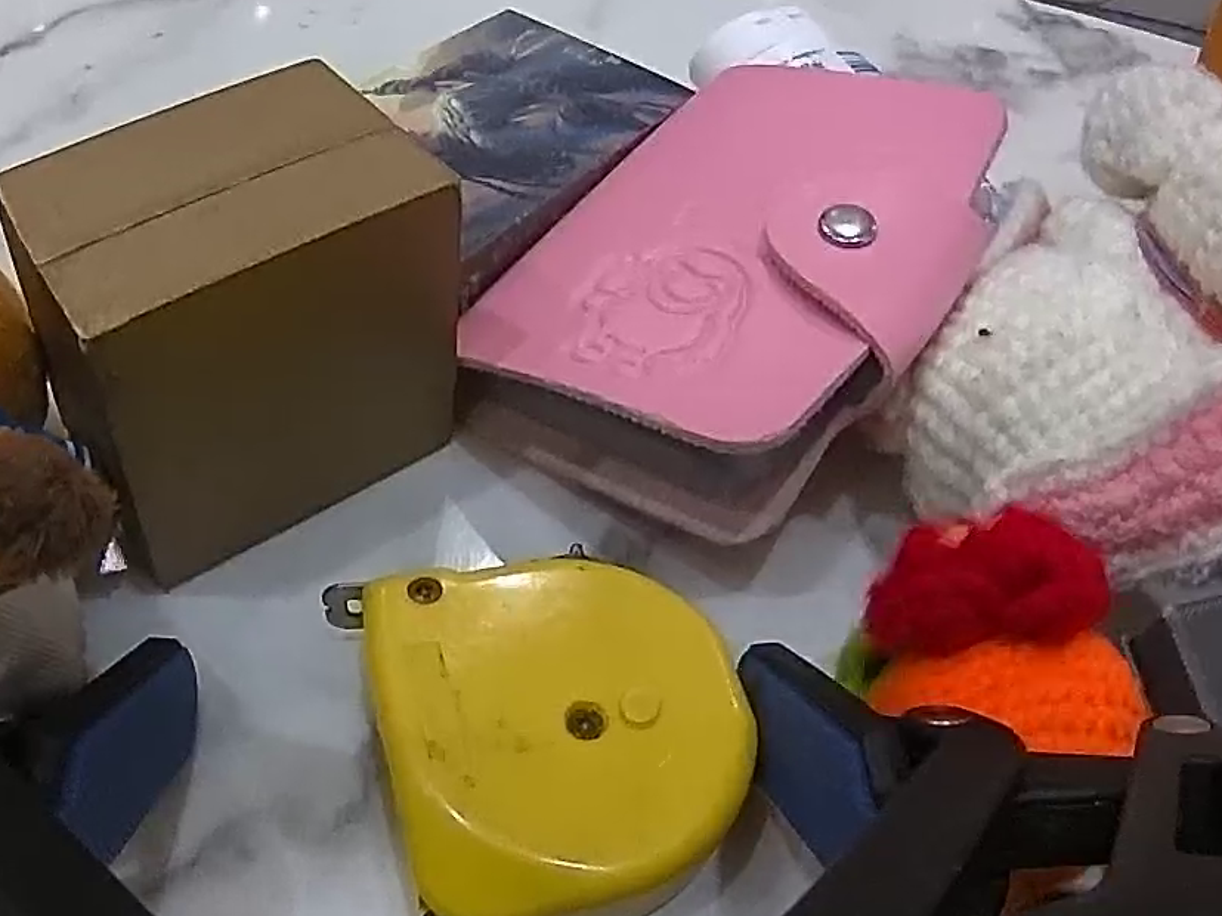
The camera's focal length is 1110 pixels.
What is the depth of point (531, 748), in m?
0.134
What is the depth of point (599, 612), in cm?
14.3
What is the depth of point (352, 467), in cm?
18.4
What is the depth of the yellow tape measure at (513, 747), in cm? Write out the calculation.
Actual size ≈ 4.7 cm
Edge pixels: (383, 784), (741, 683)
Size in pixels = √((741 − 383)² + (784 − 683)²) = 372 px
Distance = focal length × actual size ÷ size in pixels = 1110 × 4.7 ÷ 372 = 14.0 cm
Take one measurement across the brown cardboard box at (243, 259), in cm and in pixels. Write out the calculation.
Actual size ≈ 7.0 cm
Edge pixels: (185, 102), (336, 505)
Size in pixels = √((336 − 185)² + (505 − 102)²) = 430 px
